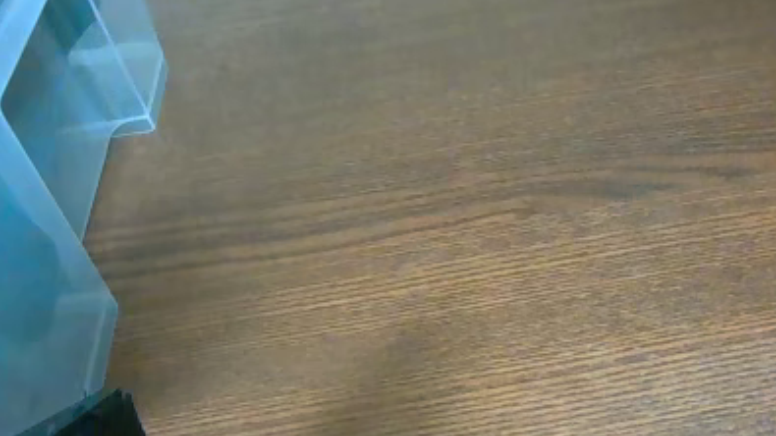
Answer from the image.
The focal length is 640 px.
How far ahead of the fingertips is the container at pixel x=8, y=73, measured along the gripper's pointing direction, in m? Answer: 0.120 meters
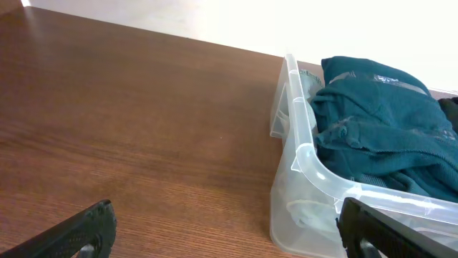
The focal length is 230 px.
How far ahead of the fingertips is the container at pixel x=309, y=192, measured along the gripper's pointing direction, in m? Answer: 0.050 meters
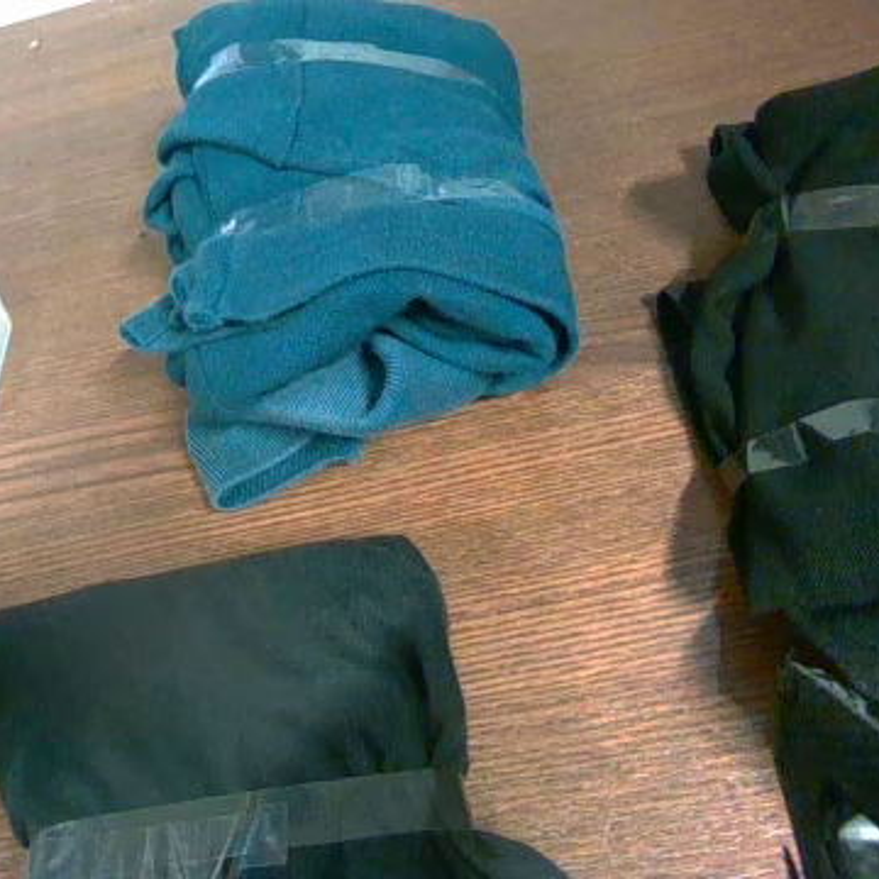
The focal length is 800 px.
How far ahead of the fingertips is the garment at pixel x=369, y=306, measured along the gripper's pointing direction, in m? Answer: 0.147 meters
